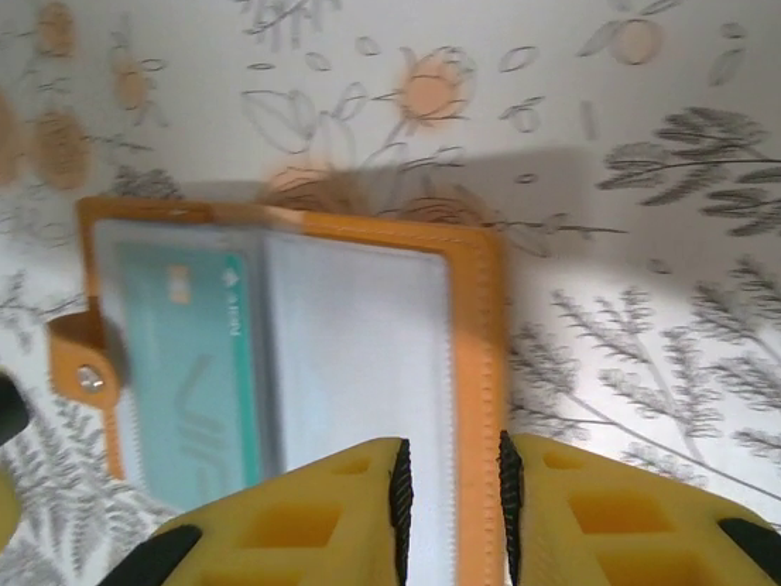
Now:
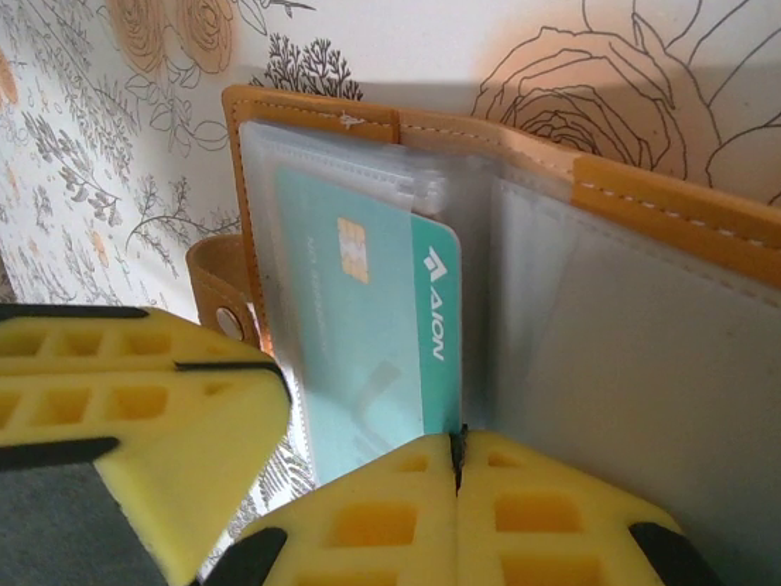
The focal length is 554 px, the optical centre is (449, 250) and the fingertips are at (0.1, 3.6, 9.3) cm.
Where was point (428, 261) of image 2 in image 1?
[228, 276]
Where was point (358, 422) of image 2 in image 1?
[180, 412]
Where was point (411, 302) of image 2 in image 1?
[219, 307]
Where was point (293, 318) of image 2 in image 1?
[131, 348]
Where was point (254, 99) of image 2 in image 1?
[103, 205]
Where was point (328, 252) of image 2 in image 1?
[159, 292]
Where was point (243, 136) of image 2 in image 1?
[94, 230]
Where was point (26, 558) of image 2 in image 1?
out of view
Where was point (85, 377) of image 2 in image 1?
out of view
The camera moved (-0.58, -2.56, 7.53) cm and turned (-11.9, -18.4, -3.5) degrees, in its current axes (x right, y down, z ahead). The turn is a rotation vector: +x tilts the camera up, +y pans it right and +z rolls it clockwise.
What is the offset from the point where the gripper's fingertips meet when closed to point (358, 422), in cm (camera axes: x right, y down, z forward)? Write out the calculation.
Match in image 1: (180, 412)
Lens distortion: small
With the camera's turn undone = (180, 412) rotated by (11.9, 18.4, 3.5) degrees = (377, 273)
Shift in y = 273 − 422 = -149 px
Pixels from centre = 273 − 250 = 23 px
Depth = (focal length × move down − pixels from centre × move ahead) / shift = (554 × (-2.56) − 23 × 7.53) / (-149) = (-1418.24 − 173.19) / (-149) = -1591.43 / (-149) = 10.7 cm
Right of the camera = (x − centre x) × depth / focal length = (358 − 449) × 10.7 / 554 = -1.8 cm
Down from the camera = (y − centre y) × depth / focal length = (422 − 250) × 10.7 / 554 = 3.3 cm
From the fingertips = (right, down, depth) − fingertips = (-1.8, 3.3, 10.7) − (0.1, 3.6, 9.3) = (-1.9, -0.3, 1.4) cm
If I closed now, would that point be between the fingertips? maybe
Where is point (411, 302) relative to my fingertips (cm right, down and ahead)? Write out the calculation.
Match in image 1: (219, 307)
Lens distortion: small
With the camera's turn undone = (219, 307) rotated by (11.9, 18.4, 3.5) degrees = (410, 183)
Shift in y = 183 − 302 = -119 px
Pixels from centre = 183 − 250 = -67 px
Depth = (focal length × move down − pixels from centre × move ahead) / shift = (554 × (-2.56) − (-67) × 7.53) / (-119) = (-1418.24 − (-504.51)) / (-119) = -913.73 / (-119) = 7.7 cm
Right of the camera = (x − centre x) × depth / focal length = (411 − 449) × 7.7 / 554 = -0.5 cm
Down from the camera = (y − centre y) × depth / focal length = (302 − 250) × 7.7 / 554 = 0.7 cm
From the fingertips = (right, down, depth) − fingertips = (-0.5, 0.7, 7.7) − (0.1, 3.6, 9.3) = (-0.6, -2.9, -1.6) cm
If I closed now, would that point be between the fingertips? no
